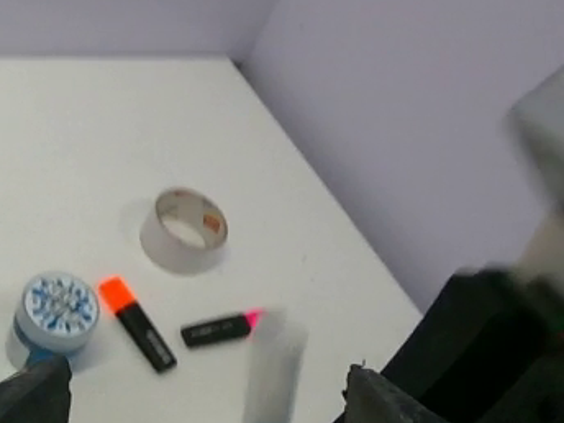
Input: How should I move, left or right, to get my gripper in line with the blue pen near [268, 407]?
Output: Right.
